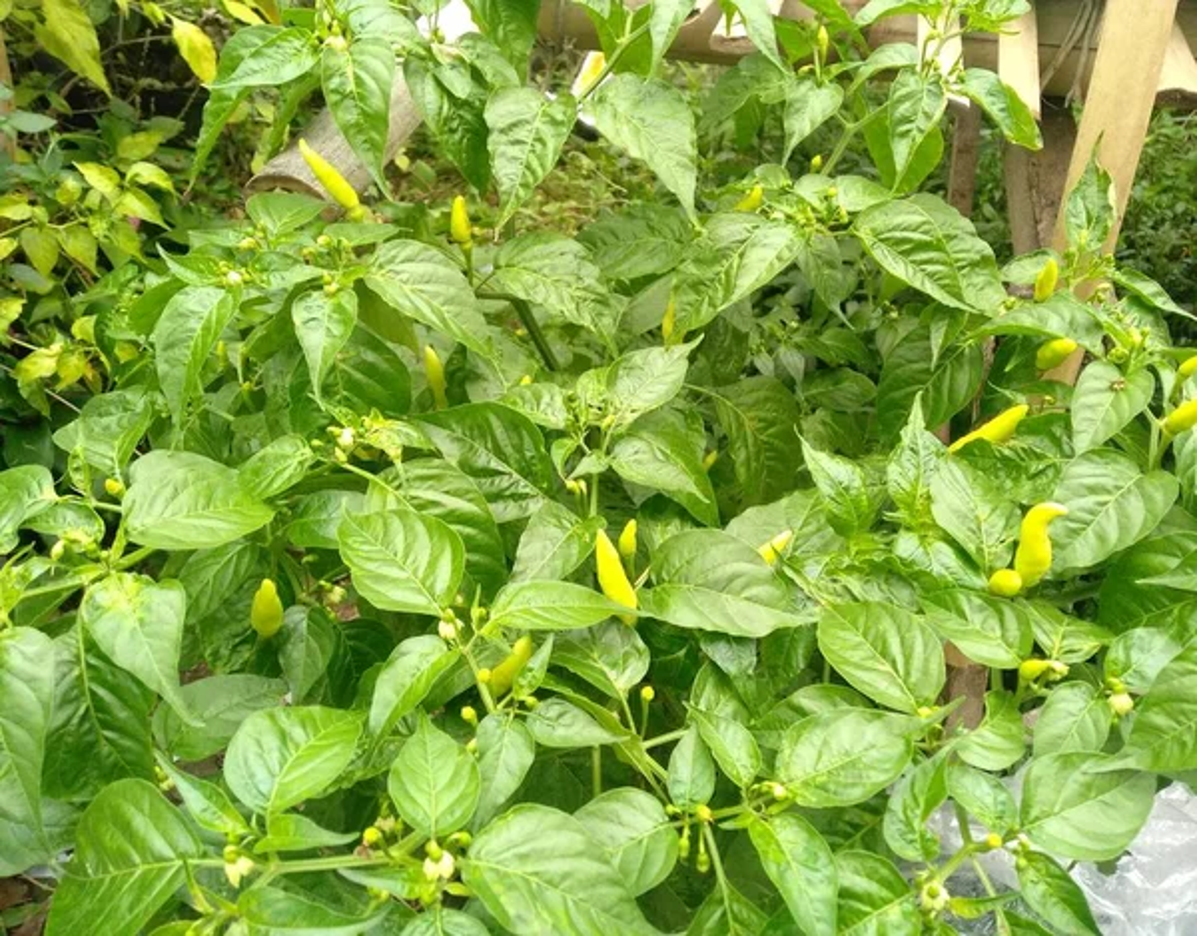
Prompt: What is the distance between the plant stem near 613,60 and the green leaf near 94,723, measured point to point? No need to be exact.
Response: ~40 centimeters

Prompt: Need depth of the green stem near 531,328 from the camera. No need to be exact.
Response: ~91 centimeters

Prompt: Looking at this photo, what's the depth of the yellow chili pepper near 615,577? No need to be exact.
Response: ~70 centimeters

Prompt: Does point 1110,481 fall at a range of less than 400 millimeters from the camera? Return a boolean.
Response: false

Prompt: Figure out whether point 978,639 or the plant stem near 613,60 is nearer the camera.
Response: point 978,639

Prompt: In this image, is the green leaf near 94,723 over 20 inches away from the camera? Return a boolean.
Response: true

